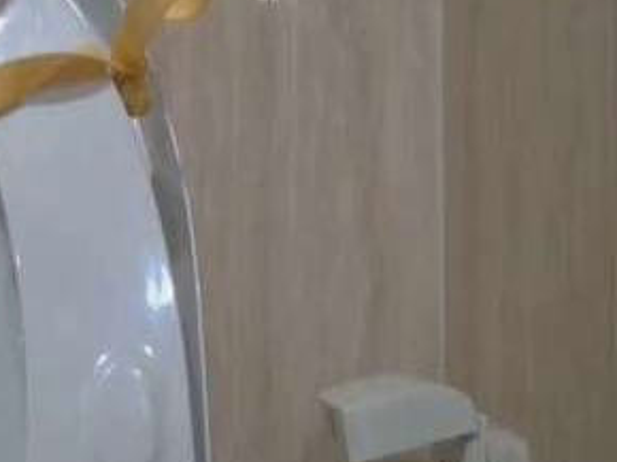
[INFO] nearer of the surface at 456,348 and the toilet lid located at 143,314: The toilet lid located at 143,314.
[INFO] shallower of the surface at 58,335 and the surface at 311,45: The surface at 58,335.
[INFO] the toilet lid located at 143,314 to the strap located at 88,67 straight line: 11.0 cm.
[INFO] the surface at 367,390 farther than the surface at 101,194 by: 28.0 cm.
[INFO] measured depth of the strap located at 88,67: 36.7 cm.
